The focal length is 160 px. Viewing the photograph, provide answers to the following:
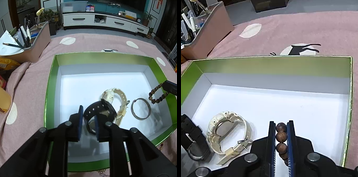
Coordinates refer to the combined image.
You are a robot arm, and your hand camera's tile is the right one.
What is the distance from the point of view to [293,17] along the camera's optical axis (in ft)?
1.34

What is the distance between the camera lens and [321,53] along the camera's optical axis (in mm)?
293

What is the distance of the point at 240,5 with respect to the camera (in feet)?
6.91

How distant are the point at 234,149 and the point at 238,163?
14.1 centimetres

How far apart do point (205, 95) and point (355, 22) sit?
0.38 metres

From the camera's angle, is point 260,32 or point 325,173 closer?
point 325,173

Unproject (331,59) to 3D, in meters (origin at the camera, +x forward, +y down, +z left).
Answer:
(0.177, -0.034, -0.072)

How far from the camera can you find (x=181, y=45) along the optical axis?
1.306 ft

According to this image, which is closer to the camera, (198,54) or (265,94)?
(265,94)

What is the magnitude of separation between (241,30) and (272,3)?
1.32 m

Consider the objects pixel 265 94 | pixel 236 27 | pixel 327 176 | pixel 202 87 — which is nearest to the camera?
pixel 327 176

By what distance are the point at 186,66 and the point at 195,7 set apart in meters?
0.19

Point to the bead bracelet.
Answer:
[281,137]

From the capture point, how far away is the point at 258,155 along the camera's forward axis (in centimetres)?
8.1

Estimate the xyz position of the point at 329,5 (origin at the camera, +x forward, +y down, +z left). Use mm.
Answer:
(1323, -798, -567)

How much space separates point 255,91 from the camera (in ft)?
0.92

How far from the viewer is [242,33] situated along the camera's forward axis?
44.5cm

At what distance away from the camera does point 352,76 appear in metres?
0.15
